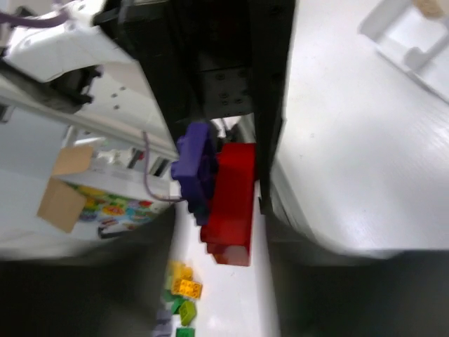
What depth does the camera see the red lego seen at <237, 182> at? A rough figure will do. 6 inches
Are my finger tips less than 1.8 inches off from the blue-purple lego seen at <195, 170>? yes
